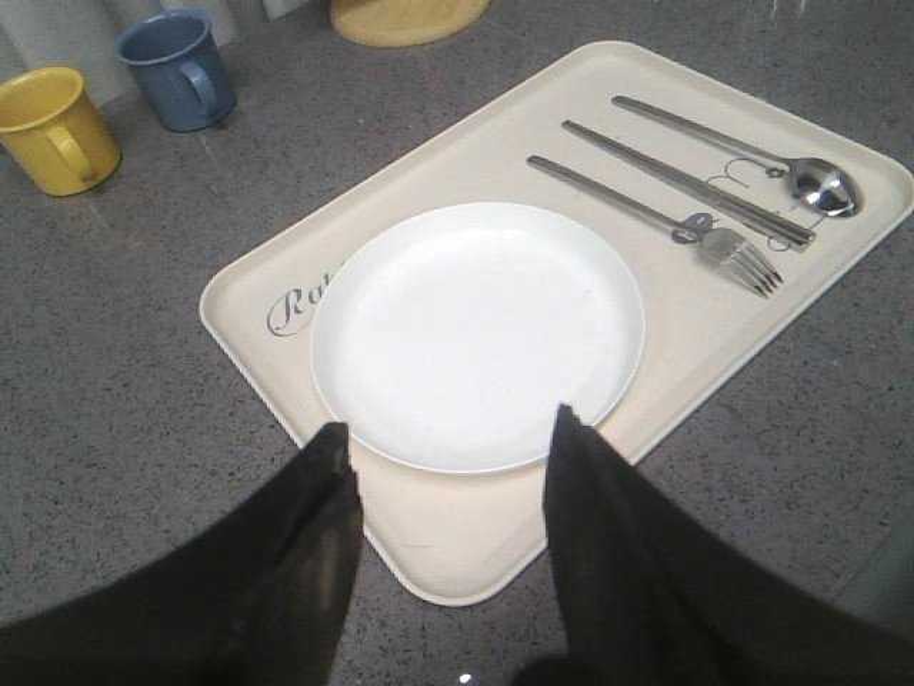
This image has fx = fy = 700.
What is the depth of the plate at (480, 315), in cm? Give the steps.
True size: about 18.2 cm
Edges: (312, 338), (643, 338)
Size in pixels = 643 - 312 = 331 px
Depth = focal length * true size / size in pixels = 700 * 18.2 / 331 = 38.5 cm
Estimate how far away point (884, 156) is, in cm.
43.3
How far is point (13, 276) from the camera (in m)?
0.492
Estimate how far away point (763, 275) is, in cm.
39.5
